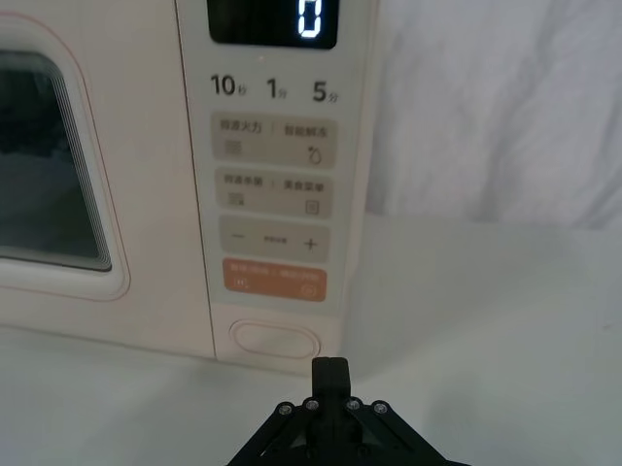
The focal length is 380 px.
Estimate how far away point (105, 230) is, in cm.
21.9
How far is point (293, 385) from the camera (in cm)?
26.0
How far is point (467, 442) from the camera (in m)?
0.226
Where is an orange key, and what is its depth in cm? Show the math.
Pixel: (275, 280)
Edges: (223, 273), (325, 286)
Size in the image = √((325 - 223)² + (286 - 273)²) = 103 px
Actual size ≈ 6.0 cm
Distance = focal length · actual size / size in the image = 380 · 6.0 / 103 = 22.1 cm
